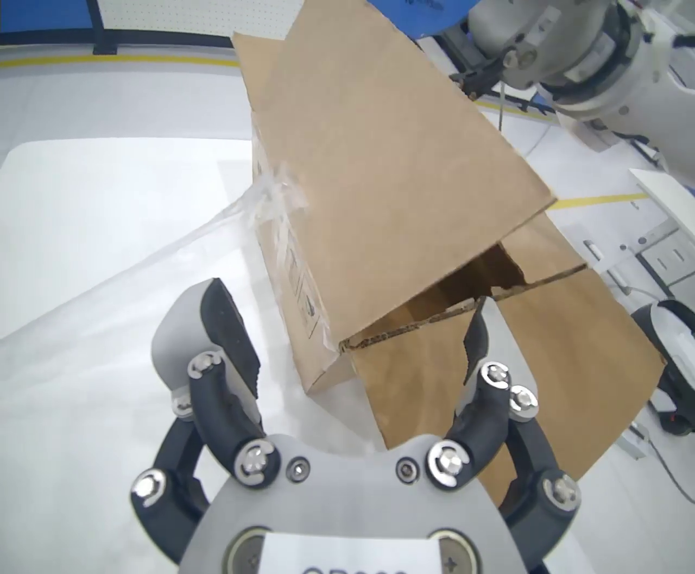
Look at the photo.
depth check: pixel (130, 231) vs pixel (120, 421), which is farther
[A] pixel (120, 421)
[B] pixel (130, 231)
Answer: [B]
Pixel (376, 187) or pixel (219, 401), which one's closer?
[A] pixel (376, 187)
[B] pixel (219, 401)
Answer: [B]
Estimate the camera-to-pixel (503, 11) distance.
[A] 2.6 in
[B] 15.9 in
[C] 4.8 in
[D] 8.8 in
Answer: [C]
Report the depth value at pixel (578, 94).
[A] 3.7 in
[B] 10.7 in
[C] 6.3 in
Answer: [C]
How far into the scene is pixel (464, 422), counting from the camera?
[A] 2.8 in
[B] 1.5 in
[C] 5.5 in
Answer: [A]
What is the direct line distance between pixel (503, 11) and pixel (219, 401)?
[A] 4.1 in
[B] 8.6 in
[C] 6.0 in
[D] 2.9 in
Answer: [B]
